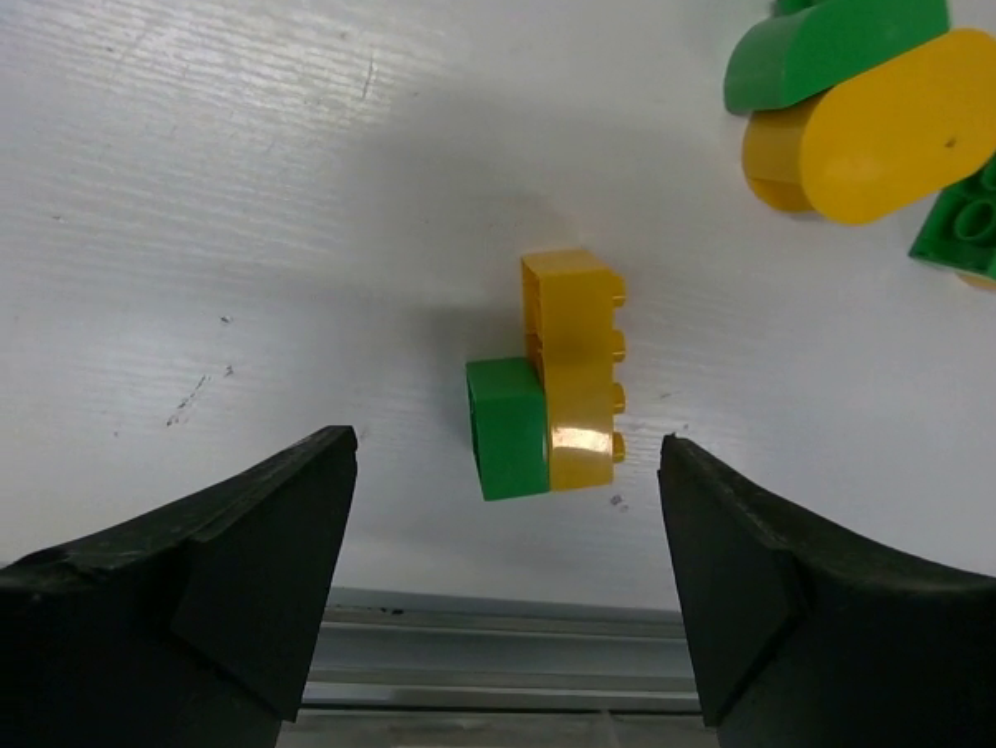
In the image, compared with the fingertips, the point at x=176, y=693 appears lower.
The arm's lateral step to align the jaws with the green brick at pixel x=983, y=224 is 6 inches right.
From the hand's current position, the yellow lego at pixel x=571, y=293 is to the right.
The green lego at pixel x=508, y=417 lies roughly 1 inch from the fingertips.
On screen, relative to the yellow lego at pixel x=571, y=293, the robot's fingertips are lower.
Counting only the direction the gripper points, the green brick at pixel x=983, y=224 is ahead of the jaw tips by 3 inches.
